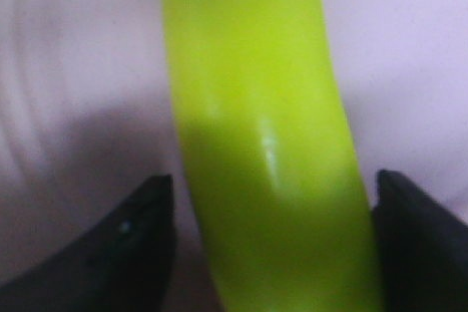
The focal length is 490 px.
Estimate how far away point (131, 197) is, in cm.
9.8
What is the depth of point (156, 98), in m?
0.13
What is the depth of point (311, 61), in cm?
9.9
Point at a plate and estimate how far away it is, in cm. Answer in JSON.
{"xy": [452, 22], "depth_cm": 15.2}
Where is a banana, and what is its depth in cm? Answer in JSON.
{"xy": [253, 93], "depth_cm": 9.4}
